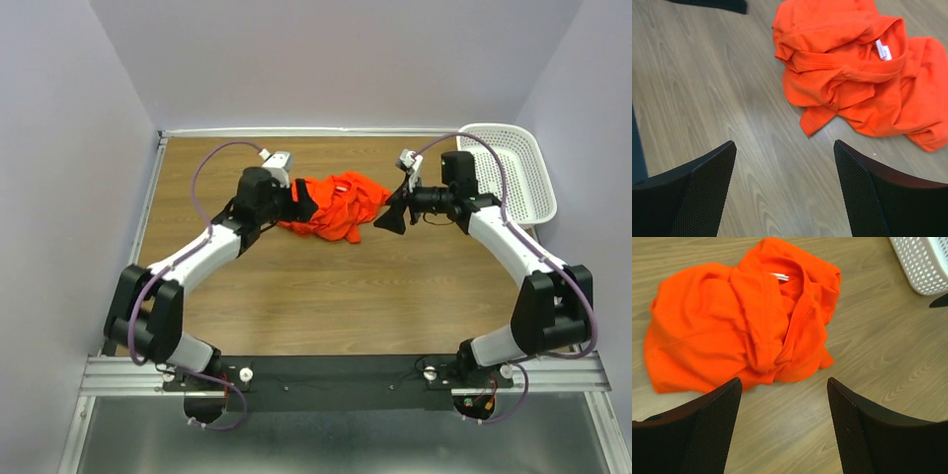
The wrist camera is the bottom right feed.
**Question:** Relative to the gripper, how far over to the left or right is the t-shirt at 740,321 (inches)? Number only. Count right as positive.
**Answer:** -2.1

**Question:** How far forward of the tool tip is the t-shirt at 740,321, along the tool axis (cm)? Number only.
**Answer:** 9.6

